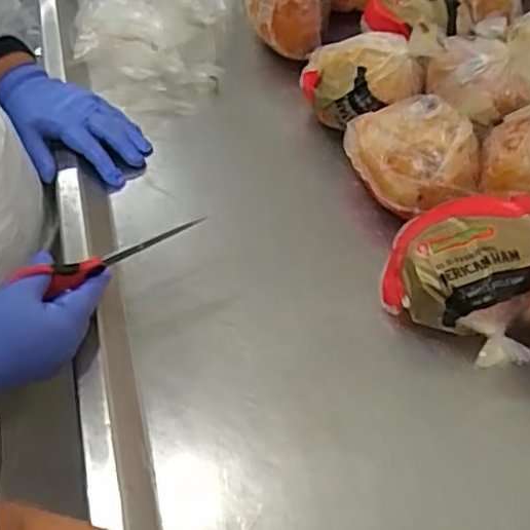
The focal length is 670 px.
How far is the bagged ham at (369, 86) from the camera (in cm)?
78.6
